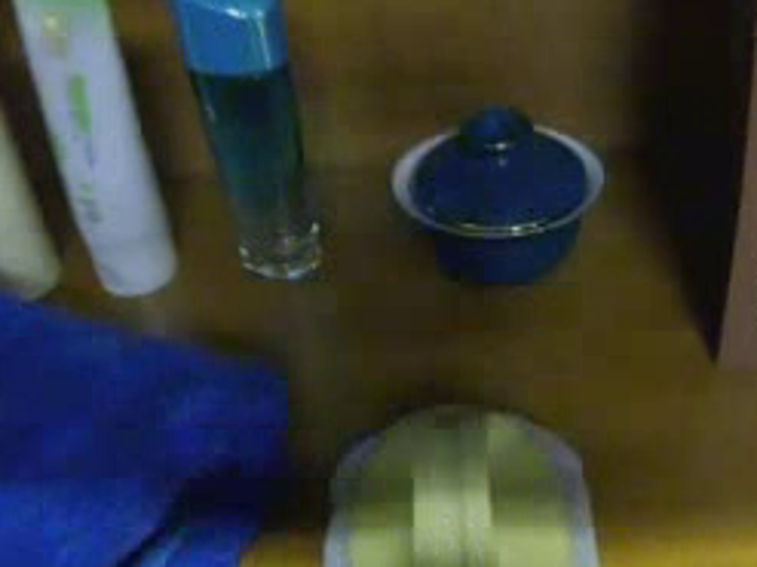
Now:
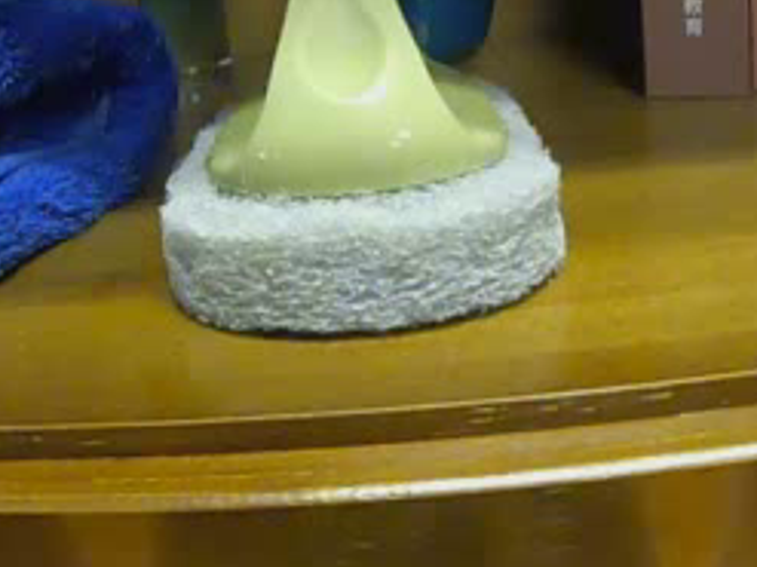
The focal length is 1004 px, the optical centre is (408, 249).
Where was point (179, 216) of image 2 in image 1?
out of view
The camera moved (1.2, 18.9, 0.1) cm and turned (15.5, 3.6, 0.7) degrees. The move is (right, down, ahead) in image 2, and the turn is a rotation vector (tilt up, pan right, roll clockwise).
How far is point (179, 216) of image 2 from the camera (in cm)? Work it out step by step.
Same point in image 1: out of view, so can't triangulate
Depth ≈ 17.3 cm
